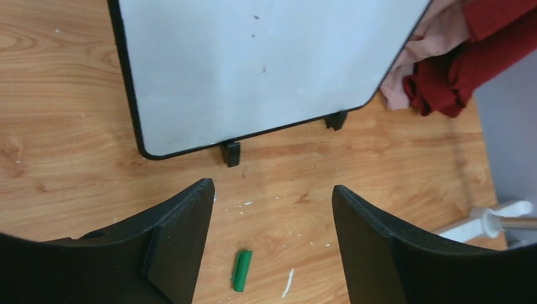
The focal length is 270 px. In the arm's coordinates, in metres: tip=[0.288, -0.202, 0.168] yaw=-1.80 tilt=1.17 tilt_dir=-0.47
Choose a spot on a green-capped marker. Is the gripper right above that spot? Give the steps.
Green-capped marker: pixel (245, 254)
Spot straight below the gripper: (200, 202)
Offset right in the image: about 0.051 m
Offset up in the image: about -0.053 m
Image right, in the arm's axes = (cos(yaw), sin(yaw)) = (cos(-1.80), sin(-1.80)) = (-0.227, -0.974)
Image up, in the arm's axes = (-sin(yaw), cos(yaw)) = (0.974, -0.227)
Move = offset right * image right + offset up * image up = 0.051 * (-0.227, -0.974) + (-0.053) * (0.974, -0.227) = (-0.063, -0.038) m
Goal = tip + move = (0.288, -0.202) + (-0.063, -0.038) = (0.225, -0.240) m
Length of the move = sqrt((-0.063)^2 + (-0.038)^2) = 0.074 m
Lined up (within 0.02 m)? 0.074 >= 0.02, so no
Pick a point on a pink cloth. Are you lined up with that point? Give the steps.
Pink cloth: pixel (441, 31)
Spot straight below the gripper: (200, 202)
Offset right in the image: about 0.275 m
Offset up in the image: about 0.236 m
Image right, in the arm's axes = (cos(yaw), sin(yaw)) = (cos(-1.80), sin(-1.80)) = (-0.227, -0.974)
Image up, in the arm's axes = (-sin(yaw), cos(yaw)) = (0.974, -0.227)
Move = offset right * image right + offset up * image up = 0.275 * (-0.227, -0.974) + 0.236 * (0.974, -0.227) = (0.167, -0.321) m
Goal = tip + move = (0.288, -0.202) + (0.167, -0.321) = (0.455, -0.523) m
Length of the move = sqrt(0.167^2 + (-0.321)^2) = 0.362 m
Lined up (within 0.02 m)? 0.362 >= 0.02, so no
